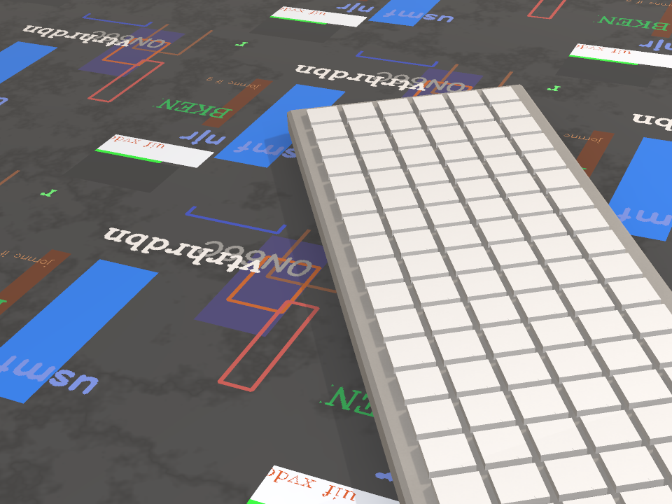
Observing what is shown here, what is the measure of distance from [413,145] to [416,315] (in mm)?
144

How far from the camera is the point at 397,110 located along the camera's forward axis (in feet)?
2.035

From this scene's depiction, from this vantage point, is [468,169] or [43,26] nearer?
[468,169]

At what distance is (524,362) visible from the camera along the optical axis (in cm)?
43.7

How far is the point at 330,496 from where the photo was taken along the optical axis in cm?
40.7

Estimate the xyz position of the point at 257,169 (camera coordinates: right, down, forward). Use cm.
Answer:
(-4.0, -4.2, 60.9)

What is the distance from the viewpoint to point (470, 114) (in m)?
0.613

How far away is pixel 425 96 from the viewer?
63.4 centimetres

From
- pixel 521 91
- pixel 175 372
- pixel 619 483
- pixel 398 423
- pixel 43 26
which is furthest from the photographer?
pixel 43 26

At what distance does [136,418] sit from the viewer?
0.447 m

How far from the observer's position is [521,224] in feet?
1.715

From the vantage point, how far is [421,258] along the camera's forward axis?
0.500m

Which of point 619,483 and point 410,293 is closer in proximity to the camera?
point 619,483

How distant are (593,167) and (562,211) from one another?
2.93 inches

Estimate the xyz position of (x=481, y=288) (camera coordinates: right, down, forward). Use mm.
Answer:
(58, 15, 479)

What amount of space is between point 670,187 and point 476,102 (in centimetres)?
11.2

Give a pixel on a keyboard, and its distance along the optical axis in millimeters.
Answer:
(491, 302), 470 millimeters

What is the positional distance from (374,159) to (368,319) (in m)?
0.129
